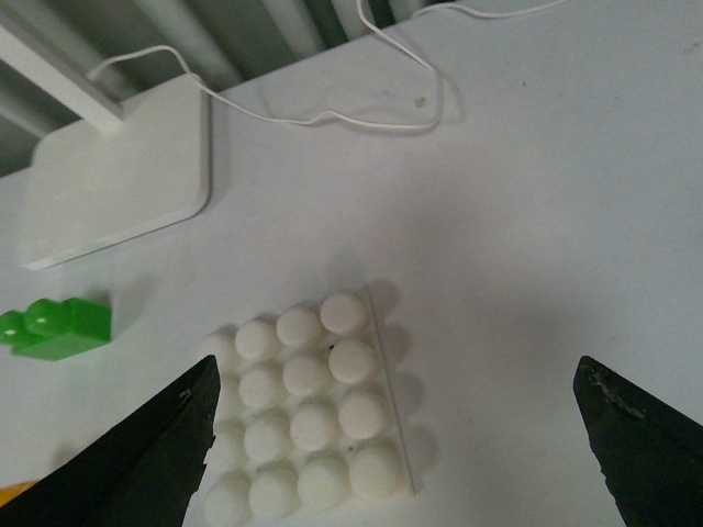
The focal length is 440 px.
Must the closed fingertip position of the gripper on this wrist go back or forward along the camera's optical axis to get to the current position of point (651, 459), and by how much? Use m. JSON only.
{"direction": "back", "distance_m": 0.023}

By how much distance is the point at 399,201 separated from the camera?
0.313m

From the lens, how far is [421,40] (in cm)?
35.7

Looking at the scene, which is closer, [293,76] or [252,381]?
[252,381]

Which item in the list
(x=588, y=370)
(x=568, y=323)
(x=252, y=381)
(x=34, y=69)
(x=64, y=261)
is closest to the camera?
(x=588, y=370)

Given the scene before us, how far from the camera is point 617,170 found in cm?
27.1

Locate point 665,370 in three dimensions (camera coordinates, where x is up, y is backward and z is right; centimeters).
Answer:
(-5.4, -22.8, 16.5)

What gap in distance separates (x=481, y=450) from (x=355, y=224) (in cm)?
16.9

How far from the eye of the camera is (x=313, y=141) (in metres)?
0.357

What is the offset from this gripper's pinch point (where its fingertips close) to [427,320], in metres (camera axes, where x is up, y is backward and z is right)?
(-0.010, -0.177, 0.040)

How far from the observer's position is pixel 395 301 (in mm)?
288

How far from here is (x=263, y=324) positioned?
29.0 centimetres

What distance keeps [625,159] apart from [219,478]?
31.9 centimetres

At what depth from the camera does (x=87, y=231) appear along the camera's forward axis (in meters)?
0.385

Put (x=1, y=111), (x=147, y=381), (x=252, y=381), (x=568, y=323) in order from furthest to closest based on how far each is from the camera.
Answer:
(x=1, y=111) > (x=147, y=381) > (x=252, y=381) > (x=568, y=323)

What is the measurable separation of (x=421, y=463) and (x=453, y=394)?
4.3cm

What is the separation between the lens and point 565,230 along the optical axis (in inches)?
10.58

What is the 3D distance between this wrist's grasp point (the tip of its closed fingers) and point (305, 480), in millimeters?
175

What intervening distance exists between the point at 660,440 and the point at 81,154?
49.4 centimetres

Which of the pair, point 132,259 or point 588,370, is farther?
point 132,259

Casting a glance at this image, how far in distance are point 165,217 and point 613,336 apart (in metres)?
0.335

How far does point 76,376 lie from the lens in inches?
13.92

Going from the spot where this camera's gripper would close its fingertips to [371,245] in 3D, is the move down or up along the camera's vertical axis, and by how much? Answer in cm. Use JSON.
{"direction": "up", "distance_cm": 3.9}

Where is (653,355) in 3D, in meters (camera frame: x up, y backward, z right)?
(-0.046, -0.232, 0.161)

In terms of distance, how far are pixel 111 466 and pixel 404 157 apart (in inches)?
11.51

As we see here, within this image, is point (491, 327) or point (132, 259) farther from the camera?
point (132, 259)

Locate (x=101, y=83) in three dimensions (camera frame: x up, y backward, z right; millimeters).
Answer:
(174, -408, -236)
